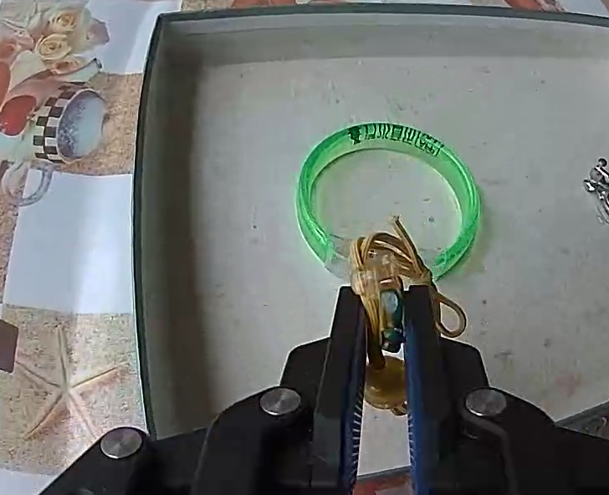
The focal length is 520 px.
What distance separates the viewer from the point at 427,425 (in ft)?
0.24

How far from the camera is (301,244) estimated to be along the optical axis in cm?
21.3

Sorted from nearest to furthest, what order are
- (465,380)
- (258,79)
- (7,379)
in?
1. (465,380)
2. (7,379)
3. (258,79)

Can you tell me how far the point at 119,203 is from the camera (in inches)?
8.62

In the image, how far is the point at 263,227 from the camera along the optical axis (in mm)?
216

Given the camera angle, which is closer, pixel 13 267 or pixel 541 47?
pixel 13 267

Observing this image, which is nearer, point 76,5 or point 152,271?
point 152,271

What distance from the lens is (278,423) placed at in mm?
77

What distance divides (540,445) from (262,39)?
235mm

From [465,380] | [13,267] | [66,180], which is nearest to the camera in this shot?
[465,380]

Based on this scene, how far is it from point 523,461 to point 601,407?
0.15 m

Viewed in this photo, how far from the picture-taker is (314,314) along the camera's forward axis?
0.652ft

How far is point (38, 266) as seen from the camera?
19.9 cm

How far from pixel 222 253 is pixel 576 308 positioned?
153 mm

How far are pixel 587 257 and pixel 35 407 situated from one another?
244 millimetres

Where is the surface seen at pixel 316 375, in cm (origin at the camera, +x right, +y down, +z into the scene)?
(0.2, 2.3, 9.2)

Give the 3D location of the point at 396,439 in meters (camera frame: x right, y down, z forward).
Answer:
(0.031, 0.071, 0.178)

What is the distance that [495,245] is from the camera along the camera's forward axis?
0.21 metres

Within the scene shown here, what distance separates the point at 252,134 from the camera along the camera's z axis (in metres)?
0.24

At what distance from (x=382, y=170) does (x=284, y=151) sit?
46mm

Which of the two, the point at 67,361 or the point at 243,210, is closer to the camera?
the point at 67,361

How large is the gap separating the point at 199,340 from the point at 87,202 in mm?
82

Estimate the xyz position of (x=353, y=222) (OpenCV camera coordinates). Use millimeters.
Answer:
(21, -10, 218)
